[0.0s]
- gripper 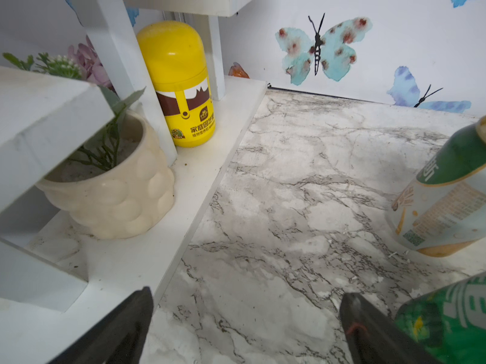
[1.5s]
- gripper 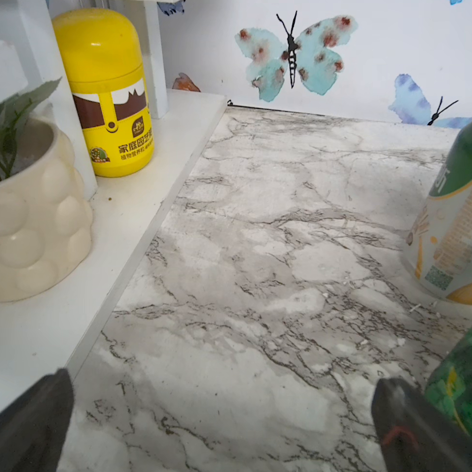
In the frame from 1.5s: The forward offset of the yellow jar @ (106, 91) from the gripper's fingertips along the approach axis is 20.1 cm.
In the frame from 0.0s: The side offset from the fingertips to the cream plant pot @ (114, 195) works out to 10.0 cm to the left.
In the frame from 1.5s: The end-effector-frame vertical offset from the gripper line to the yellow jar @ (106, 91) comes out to 4.9 cm up.
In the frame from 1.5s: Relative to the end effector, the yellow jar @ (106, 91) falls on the left.
